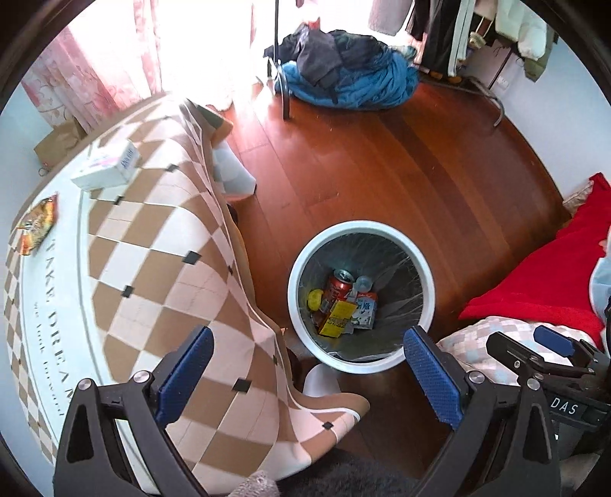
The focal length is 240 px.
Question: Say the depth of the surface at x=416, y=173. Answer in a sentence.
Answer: The estimated depth of the surface at x=416, y=173 from the camera is 0.773 metres.

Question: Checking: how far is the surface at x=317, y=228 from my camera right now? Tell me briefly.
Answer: The depth at the surface at x=317, y=228 is 0.692 metres.

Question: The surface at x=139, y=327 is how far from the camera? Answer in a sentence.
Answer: The camera is separated from the surface at x=139, y=327 by 0.175 metres.

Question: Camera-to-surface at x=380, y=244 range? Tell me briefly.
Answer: The depth at the surface at x=380, y=244 is 0.426 metres.

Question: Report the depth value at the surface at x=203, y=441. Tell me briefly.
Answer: The depth at the surface at x=203, y=441 is 0.149 metres.

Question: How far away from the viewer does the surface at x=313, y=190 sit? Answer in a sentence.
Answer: Relative to the camera, the surface at x=313, y=190 sits at a depth of 0.730 metres.

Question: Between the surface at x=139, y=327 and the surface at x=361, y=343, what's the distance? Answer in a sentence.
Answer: From the surface at x=139, y=327 to the surface at x=361, y=343 it is 0.415 metres.

